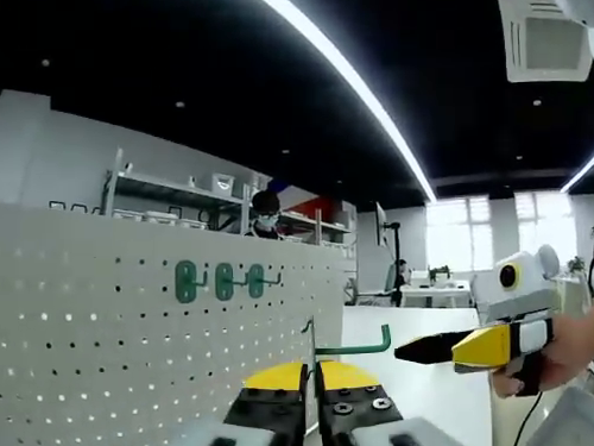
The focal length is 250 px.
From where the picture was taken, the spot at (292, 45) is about 1774 millimetres away.
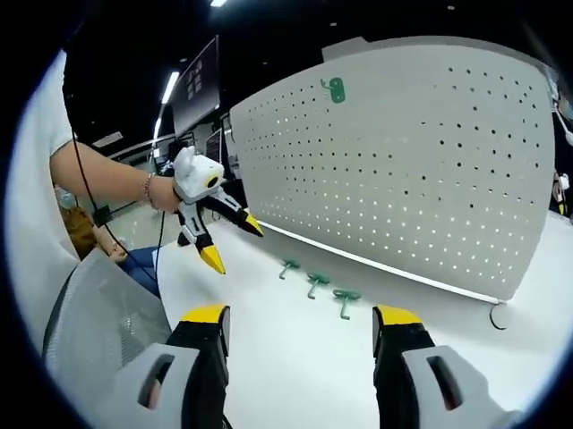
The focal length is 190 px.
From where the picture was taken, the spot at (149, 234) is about 2658 millimetres away.
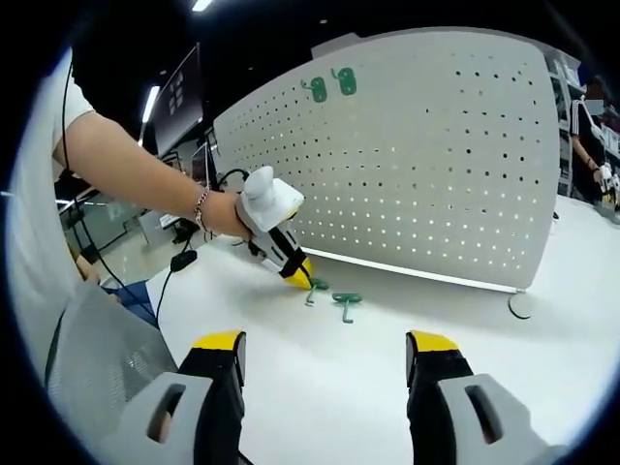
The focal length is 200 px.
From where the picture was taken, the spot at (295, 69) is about 258 millimetres away.
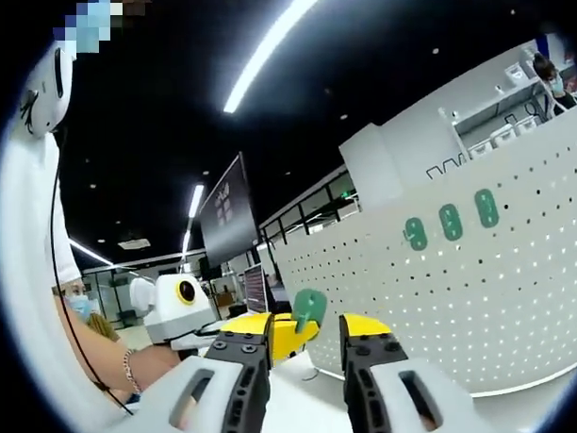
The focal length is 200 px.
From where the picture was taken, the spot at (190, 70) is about 1313 millimetres away.
